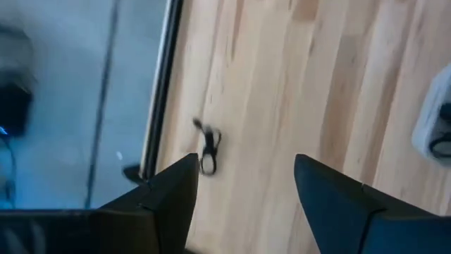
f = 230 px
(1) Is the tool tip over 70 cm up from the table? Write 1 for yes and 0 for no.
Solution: 0.
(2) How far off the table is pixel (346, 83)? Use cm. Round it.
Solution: About 0 cm.
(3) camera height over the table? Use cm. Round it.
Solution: About 41 cm.
